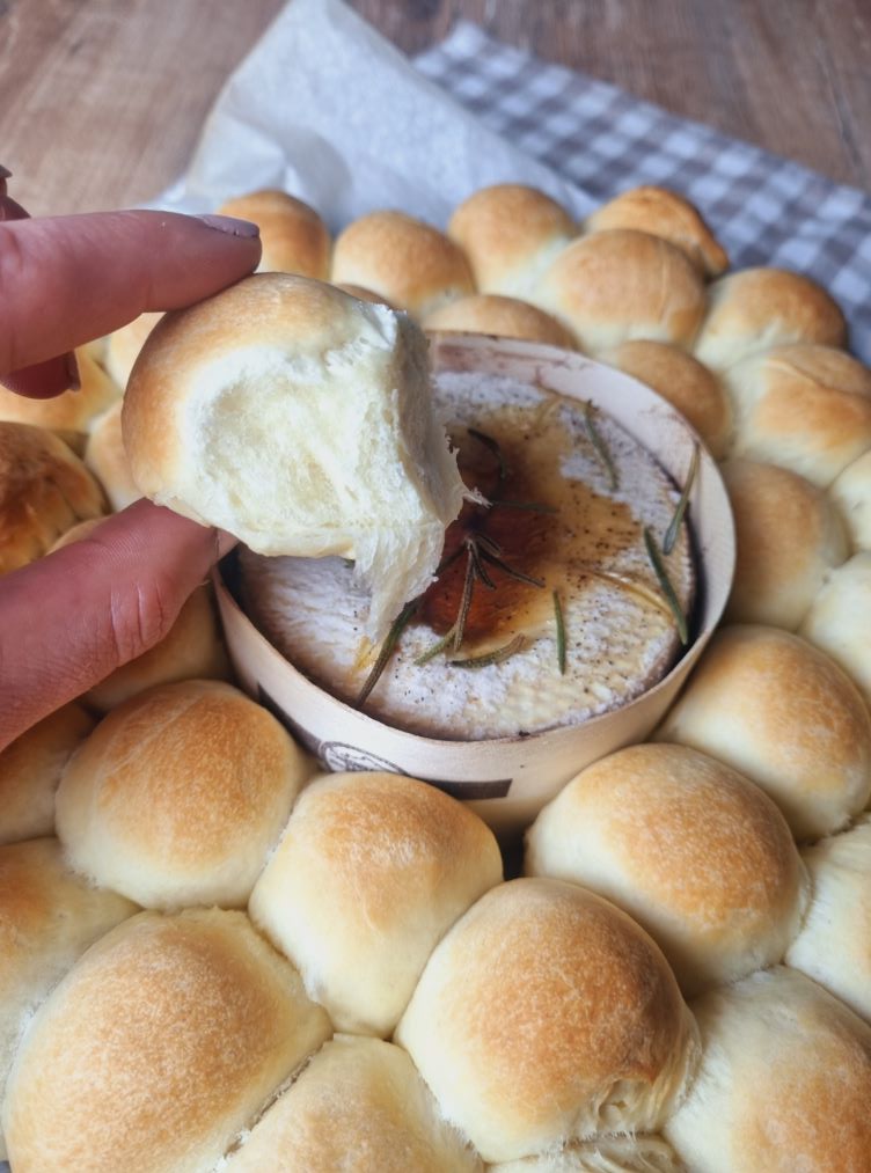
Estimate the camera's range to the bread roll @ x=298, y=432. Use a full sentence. The bread roll @ x=298, y=432 lies at roughly 245 millimetres from the camera.
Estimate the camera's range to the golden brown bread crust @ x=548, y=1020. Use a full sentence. The golden brown bread crust @ x=548, y=1020 lies at roughly 238 millimetres from the camera.
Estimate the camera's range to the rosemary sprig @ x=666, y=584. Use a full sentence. The rosemary sprig @ x=666, y=584 lies at roughly 297 millimetres from the camera.
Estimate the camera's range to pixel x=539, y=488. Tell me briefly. Pixel x=539, y=488 lies at roughly 315 millimetres from the camera.
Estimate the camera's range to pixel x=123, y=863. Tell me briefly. Pixel x=123, y=863 lies at roughly 260 millimetres from the camera.
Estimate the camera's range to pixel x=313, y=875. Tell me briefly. Pixel x=313, y=875 lies at roughly 257 millimetres from the camera.
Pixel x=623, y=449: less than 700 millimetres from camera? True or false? true
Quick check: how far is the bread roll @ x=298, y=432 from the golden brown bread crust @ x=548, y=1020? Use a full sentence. The Euclidean distance from the bread roll @ x=298, y=432 to the golden brown bread crust @ x=548, y=1020 measures 104 millimetres.
